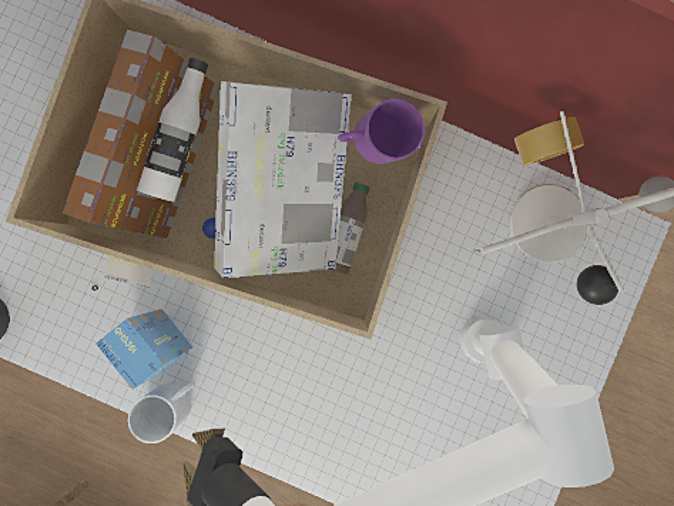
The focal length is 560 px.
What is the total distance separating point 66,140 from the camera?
97.3 centimetres

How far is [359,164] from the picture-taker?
3.477 feet

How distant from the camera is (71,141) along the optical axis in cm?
99.2

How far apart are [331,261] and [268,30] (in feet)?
2.09

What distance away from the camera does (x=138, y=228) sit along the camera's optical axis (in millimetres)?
969

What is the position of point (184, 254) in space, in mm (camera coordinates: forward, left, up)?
(1067, 283, -2)

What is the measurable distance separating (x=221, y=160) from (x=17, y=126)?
479mm

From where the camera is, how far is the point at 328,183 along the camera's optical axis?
92.6 cm

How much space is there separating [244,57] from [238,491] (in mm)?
702

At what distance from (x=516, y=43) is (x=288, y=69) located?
0.38m

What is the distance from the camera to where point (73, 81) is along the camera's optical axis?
93.4 cm

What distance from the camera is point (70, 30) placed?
107.8cm

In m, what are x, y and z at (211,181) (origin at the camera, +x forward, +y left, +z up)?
(1.066, 0.234, 0.134)

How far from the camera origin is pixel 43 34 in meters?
1.08

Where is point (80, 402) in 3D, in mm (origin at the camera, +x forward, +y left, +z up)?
(1905, 833, -486)

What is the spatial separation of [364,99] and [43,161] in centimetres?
54.1

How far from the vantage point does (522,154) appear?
91.5 cm

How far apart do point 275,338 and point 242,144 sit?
15.40 inches
